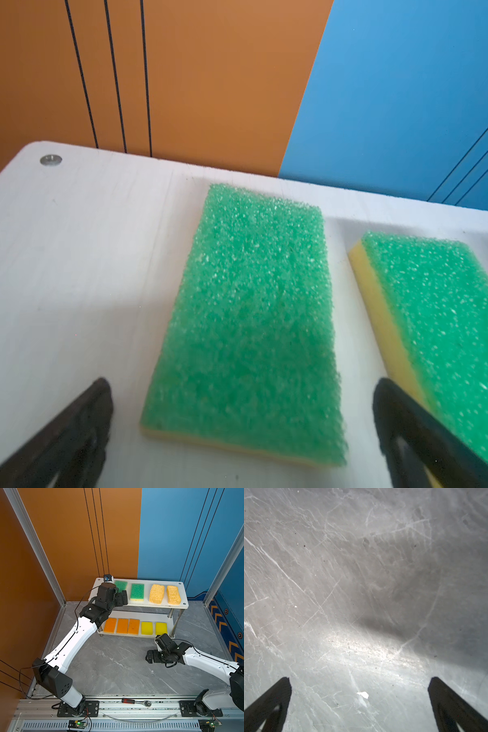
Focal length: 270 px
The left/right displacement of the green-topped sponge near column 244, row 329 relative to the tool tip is 0.001 m to the right.
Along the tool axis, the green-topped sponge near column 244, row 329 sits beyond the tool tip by 0.019 m.
